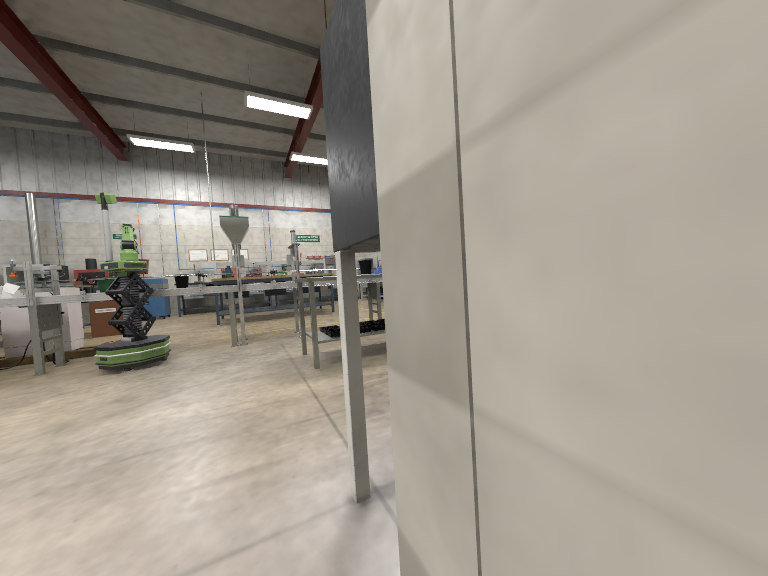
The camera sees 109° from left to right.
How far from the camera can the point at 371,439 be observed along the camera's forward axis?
1224mm

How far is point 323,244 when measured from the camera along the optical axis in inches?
388.85

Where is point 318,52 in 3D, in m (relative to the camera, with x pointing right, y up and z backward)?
(-1.149, 4.131, -4.855)

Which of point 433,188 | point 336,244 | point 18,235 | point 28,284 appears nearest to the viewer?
point 433,188

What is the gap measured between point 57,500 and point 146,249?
8798 millimetres

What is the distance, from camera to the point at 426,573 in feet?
0.94

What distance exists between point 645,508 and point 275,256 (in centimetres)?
983.4

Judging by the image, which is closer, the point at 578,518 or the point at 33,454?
the point at 578,518

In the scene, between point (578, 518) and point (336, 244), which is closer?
point (578, 518)

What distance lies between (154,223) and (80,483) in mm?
8876

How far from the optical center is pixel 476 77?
184mm

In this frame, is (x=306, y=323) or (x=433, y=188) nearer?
(x=433, y=188)

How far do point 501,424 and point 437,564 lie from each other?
7.65 inches

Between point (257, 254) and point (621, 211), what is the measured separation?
9.79 meters

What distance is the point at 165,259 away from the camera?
7847mm

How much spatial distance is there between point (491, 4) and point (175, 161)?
10.44m

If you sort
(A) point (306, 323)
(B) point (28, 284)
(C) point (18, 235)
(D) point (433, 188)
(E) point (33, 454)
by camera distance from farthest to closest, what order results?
1. (C) point (18, 235)
2. (A) point (306, 323)
3. (B) point (28, 284)
4. (E) point (33, 454)
5. (D) point (433, 188)

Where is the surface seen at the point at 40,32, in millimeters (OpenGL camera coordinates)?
(-5282, 3929, -4256)

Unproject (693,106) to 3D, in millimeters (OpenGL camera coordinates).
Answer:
(110, 65, -98)

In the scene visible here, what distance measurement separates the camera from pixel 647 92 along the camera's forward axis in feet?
0.36

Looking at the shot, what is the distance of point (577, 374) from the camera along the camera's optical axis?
140 mm

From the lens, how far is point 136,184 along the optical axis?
7.56 metres

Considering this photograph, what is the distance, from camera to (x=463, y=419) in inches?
8.60
